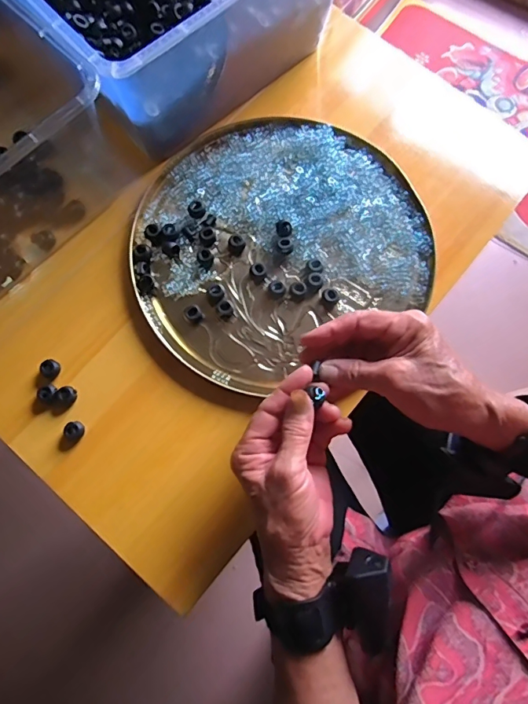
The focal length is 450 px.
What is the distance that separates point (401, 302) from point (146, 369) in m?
0.259

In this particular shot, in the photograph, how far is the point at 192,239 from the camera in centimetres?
45.0

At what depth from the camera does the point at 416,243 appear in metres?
0.451

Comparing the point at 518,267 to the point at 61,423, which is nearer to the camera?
the point at 61,423

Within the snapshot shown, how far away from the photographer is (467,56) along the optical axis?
1.149 meters

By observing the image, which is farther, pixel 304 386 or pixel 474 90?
pixel 474 90

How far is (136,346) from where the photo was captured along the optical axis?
17.01 inches

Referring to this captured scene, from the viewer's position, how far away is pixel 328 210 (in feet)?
1.489

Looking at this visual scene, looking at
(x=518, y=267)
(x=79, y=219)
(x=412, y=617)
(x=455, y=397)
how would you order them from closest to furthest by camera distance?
(x=455, y=397) < (x=412, y=617) < (x=79, y=219) < (x=518, y=267)

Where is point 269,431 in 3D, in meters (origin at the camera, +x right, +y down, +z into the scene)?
(0.004, 0.061, 0.340)

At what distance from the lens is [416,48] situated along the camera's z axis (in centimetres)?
119.3

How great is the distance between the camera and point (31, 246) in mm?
441

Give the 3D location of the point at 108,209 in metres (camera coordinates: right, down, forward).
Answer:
(-0.161, -0.147, 0.460)

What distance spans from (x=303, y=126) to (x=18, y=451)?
0.428 metres

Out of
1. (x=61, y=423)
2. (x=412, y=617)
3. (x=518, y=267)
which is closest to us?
(x=412, y=617)

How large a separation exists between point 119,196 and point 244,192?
13.1 cm

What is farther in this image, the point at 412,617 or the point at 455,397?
the point at 412,617

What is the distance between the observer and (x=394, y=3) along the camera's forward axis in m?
1.202

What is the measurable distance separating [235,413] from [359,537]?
18.4cm

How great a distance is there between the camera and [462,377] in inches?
12.49

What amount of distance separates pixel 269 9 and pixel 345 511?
1.628ft

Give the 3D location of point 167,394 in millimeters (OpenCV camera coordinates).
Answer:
(-91, 40, 422)

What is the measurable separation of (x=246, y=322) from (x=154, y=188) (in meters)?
0.174
